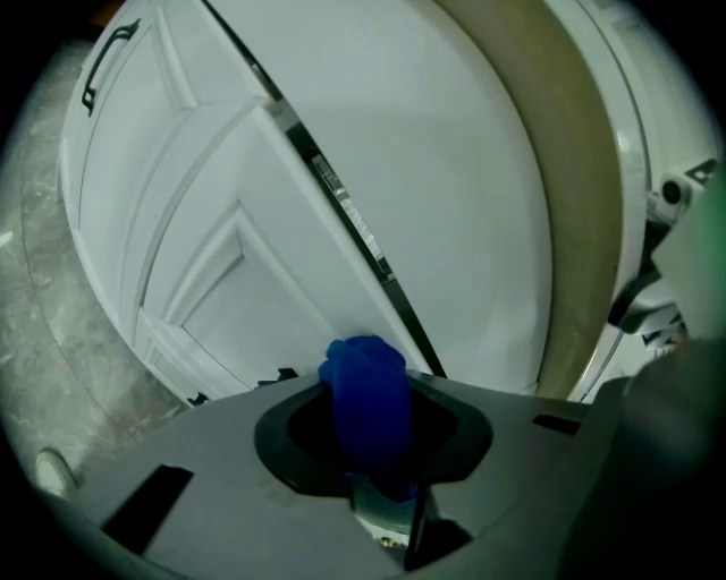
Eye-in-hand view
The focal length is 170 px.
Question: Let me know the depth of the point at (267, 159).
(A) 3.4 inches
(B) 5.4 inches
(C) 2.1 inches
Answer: (C) 2.1 inches

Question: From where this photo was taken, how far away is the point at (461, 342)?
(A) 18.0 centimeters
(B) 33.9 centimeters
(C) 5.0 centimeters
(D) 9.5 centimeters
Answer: (D) 9.5 centimeters

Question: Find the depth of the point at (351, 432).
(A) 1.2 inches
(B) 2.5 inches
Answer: (B) 2.5 inches

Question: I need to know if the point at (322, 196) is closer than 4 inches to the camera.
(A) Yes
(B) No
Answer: (A) Yes

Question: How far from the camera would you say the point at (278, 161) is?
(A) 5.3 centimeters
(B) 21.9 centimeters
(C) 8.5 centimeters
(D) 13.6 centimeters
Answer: (A) 5.3 centimeters

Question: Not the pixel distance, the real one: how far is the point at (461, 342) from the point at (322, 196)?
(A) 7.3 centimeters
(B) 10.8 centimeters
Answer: (B) 10.8 centimeters

